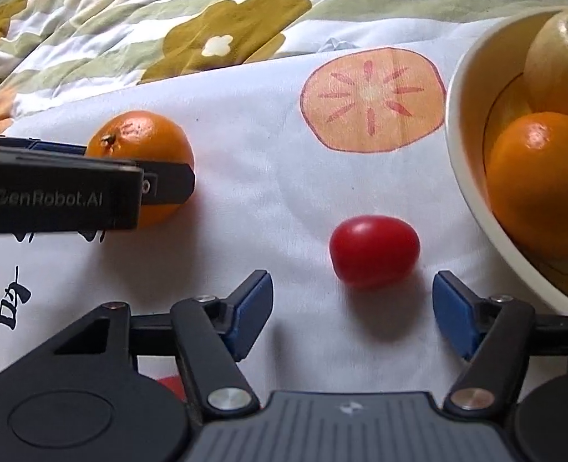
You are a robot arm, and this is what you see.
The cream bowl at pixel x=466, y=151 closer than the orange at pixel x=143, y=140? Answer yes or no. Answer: yes
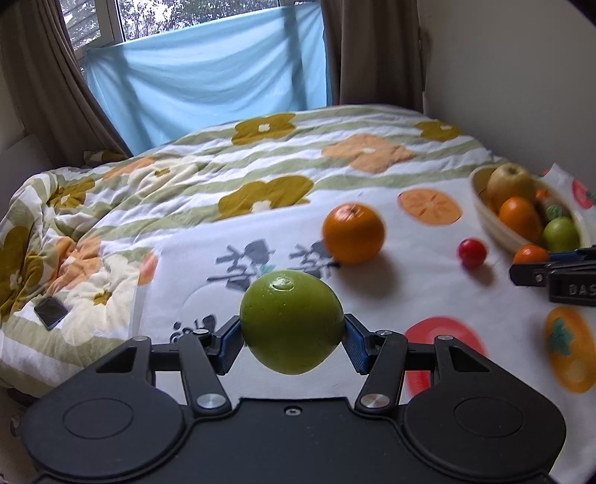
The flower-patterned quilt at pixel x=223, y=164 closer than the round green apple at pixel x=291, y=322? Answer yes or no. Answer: no
